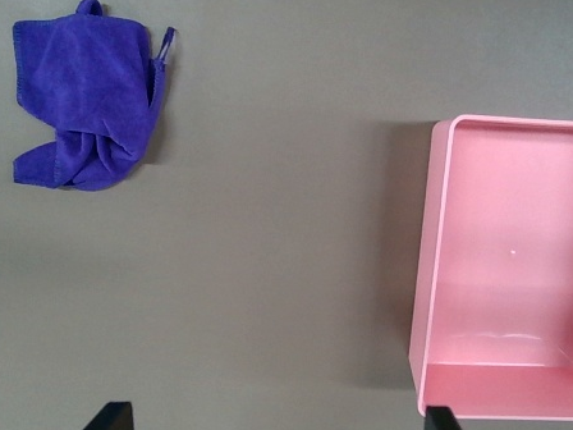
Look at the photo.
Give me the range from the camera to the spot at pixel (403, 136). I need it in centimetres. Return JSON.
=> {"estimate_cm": 55.5}
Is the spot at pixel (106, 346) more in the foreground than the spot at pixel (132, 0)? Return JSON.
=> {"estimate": false}
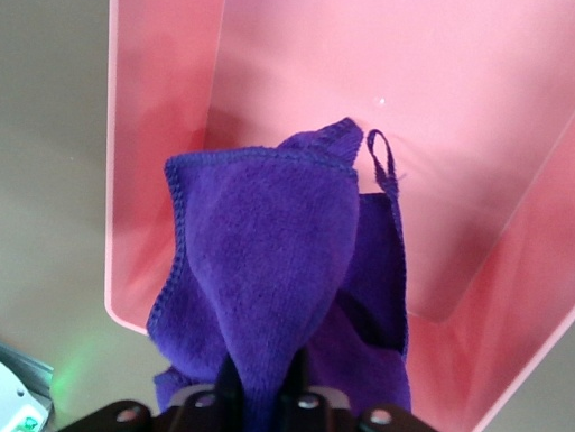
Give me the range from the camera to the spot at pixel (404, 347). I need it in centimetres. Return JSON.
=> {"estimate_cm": 22.1}
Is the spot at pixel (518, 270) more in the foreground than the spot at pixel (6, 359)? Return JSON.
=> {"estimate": true}
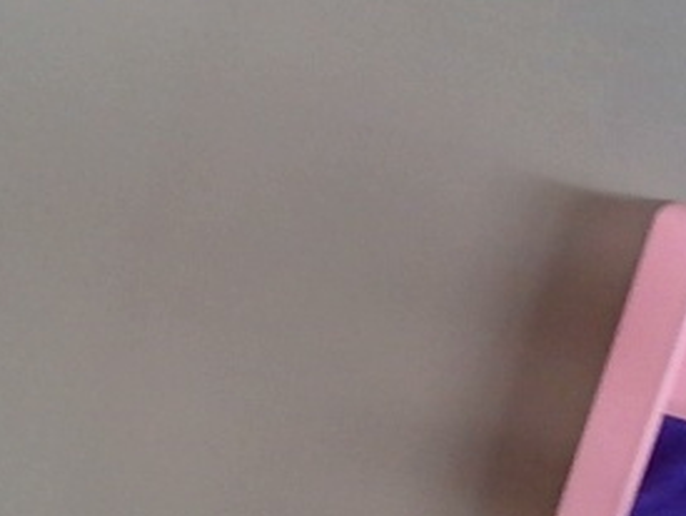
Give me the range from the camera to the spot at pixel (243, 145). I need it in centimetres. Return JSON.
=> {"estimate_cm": 52.1}
